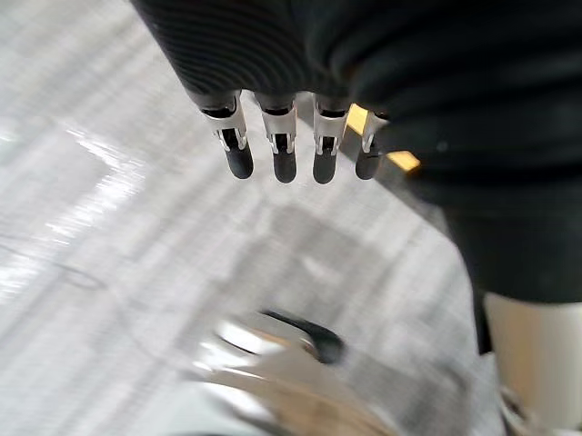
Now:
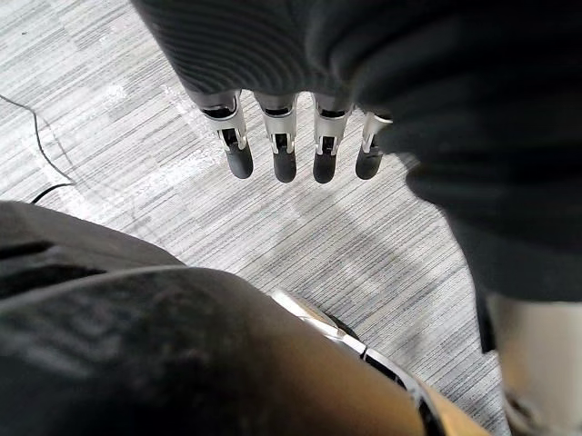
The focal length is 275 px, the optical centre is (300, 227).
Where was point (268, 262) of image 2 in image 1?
[223, 283]
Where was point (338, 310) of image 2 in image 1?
[310, 313]
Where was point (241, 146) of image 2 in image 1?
on the gripper
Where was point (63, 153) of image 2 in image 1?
out of view
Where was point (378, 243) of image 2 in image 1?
[335, 233]
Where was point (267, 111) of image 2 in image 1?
on the gripper
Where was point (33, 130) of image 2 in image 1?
out of view
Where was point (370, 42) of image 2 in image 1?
on the gripper
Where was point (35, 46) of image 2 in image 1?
out of view
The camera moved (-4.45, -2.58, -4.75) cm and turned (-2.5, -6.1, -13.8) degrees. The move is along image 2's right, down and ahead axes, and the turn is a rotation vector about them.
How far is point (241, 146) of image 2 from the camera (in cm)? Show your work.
Same point in image 1: it moves with the camera, so can't triangulate
Estimated depth: about 14.8 cm
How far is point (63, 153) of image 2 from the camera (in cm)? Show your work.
Same point in image 1: out of view, so can't triangulate
Estimated depth: about 66.7 cm
